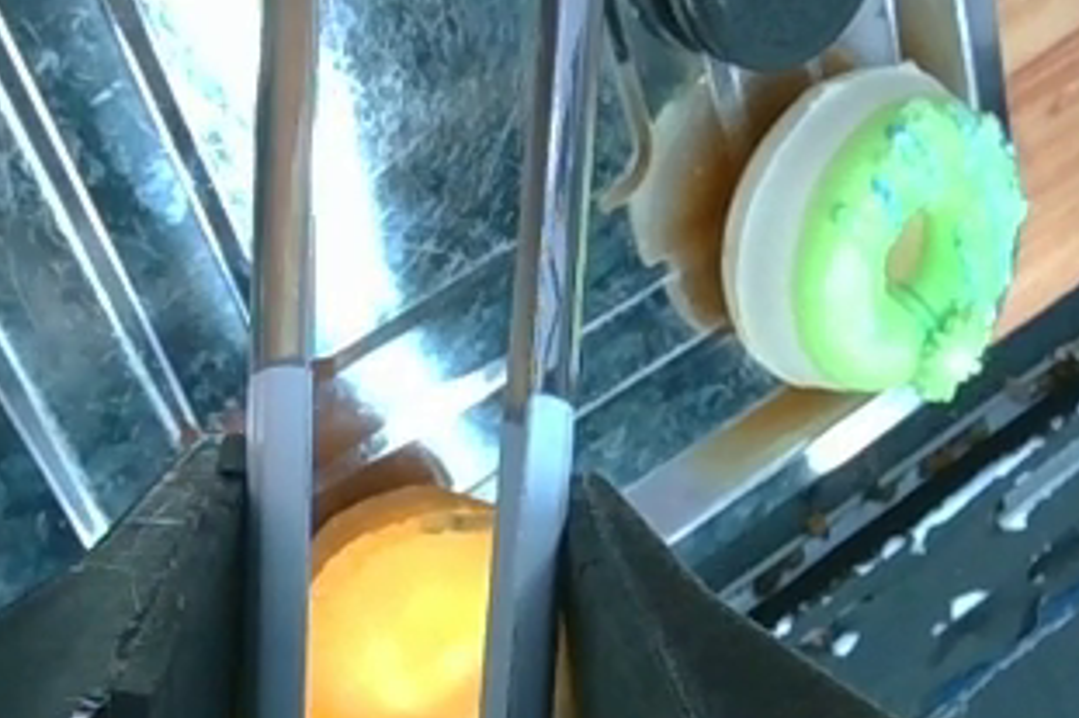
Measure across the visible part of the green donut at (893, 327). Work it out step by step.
Actual size ≈ 6.0 cm
Edge pixels: (866, 390), (948, 103)
Size in the image = √((948 − 866)² + (390 − 103)²) = 298 px
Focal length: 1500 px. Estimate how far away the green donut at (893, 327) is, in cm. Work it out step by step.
Depth = focal length × actual size ÷ size in the image = 1500 × 6.0 ÷ 298 = 30.2 cm
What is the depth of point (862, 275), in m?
0.296
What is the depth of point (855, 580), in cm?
38.4
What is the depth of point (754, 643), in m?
0.096
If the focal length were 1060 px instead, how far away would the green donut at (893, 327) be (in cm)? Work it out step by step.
Depth = focal length × actual size ÷ size in the image = 1060 × 6.0 ÷ 298 = 21.3 cm
